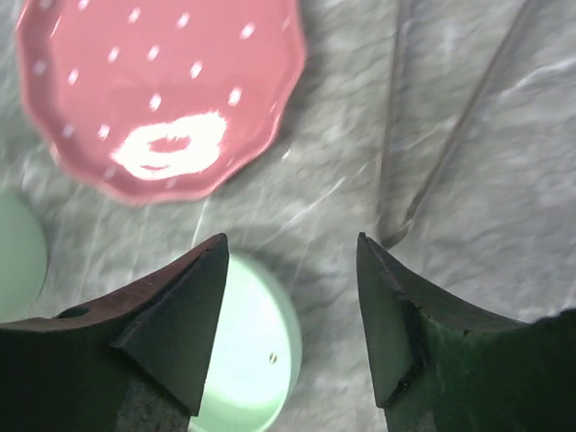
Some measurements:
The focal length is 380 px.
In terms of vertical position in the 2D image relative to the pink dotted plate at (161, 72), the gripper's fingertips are further down.
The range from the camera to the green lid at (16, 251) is 0.262 m.
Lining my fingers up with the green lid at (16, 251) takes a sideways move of 0.194 m to the left.
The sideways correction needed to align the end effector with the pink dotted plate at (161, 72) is 0.090 m to the left.
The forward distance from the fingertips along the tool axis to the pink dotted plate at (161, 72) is 0.143 m.
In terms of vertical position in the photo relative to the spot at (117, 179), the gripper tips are further down.
